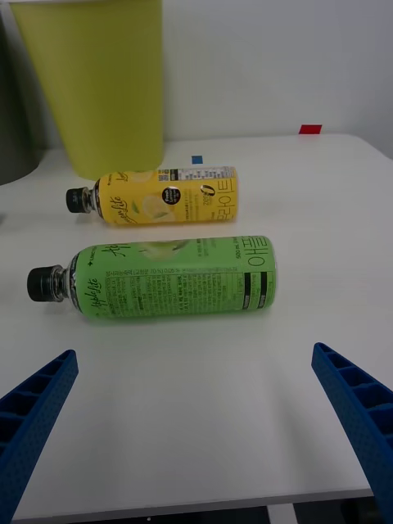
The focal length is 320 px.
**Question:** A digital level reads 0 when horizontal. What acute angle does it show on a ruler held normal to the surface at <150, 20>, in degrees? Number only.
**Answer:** 9

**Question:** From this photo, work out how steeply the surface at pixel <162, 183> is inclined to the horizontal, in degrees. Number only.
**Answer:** 36

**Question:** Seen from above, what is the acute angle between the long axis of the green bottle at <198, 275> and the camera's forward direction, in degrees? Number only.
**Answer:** 88

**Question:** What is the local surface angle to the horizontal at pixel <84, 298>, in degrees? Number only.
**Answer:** 75

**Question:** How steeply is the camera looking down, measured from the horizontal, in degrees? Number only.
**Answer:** 39

